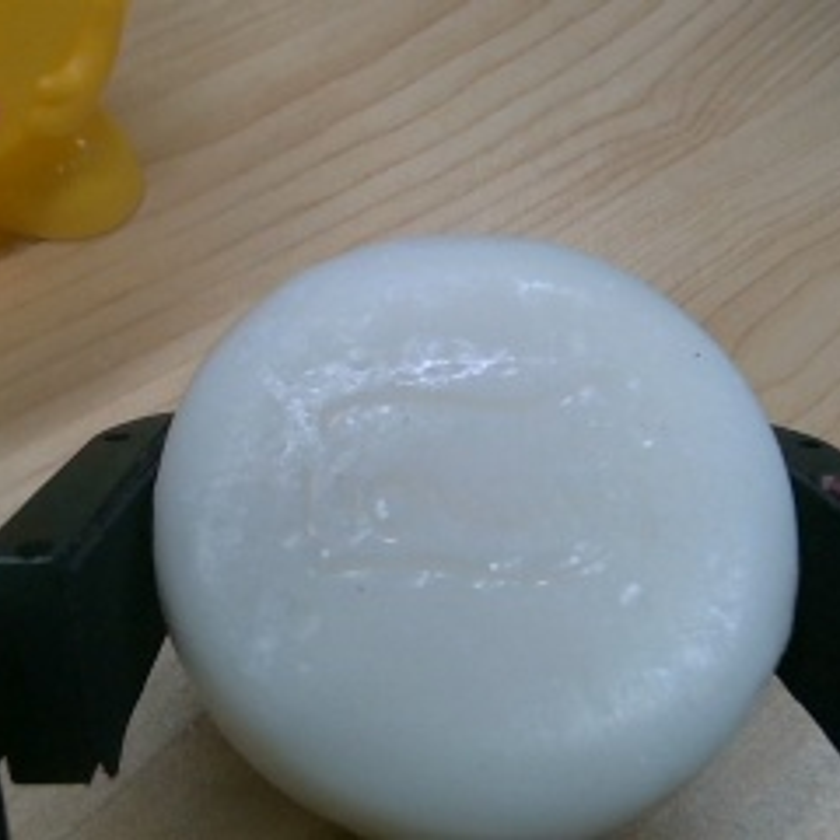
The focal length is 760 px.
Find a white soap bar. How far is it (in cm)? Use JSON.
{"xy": [481, 533], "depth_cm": 7.0}
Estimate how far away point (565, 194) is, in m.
0.161
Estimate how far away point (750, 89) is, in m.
0.179
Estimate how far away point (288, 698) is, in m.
0.066
